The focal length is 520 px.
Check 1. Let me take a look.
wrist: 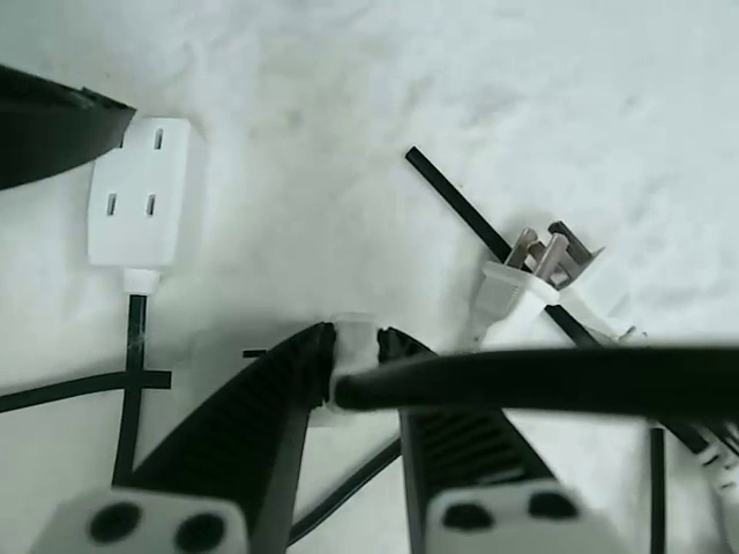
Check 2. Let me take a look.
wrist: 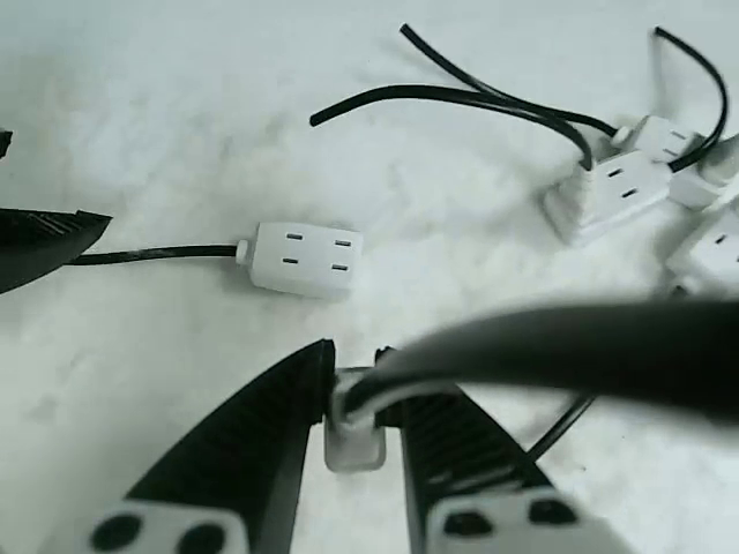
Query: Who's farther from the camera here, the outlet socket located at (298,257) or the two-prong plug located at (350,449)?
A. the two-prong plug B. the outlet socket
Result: B.
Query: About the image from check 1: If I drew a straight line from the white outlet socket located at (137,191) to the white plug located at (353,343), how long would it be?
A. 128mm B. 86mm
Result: B.
